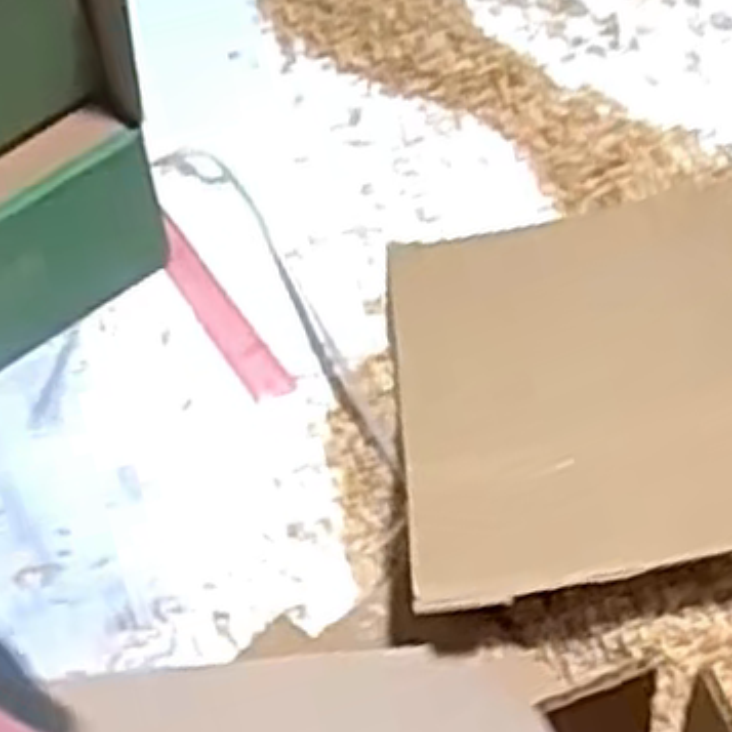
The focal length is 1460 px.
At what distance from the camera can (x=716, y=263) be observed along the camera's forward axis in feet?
2.36

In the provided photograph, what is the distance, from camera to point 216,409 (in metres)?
0.70

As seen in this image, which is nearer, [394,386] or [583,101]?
[394,386]

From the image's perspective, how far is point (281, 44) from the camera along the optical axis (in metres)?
0.85

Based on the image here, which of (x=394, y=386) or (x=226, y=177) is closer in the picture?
(x=394, y=386)

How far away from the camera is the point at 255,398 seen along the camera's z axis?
706 mm

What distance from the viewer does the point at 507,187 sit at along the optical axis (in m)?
0.78

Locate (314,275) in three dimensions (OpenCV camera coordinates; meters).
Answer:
(-0.025, -0.044, 0.753)

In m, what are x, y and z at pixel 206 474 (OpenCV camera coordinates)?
(-0.073, 0.051, 0.681)

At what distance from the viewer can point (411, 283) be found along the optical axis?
746 mm

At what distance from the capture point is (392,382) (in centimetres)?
69.7

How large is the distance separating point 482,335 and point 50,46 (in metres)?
0.23

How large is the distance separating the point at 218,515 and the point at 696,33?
0.41m

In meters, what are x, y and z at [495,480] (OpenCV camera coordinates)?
(0.056, 0.049, 0.625)

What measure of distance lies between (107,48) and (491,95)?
233 mm

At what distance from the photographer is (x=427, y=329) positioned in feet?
2.36

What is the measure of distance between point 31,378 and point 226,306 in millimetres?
100

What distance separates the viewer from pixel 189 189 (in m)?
0.79

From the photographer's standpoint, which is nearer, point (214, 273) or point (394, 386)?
point (394, 386)

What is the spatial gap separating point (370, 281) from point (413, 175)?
7.6 centimetres

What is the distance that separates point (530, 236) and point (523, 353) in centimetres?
9.1
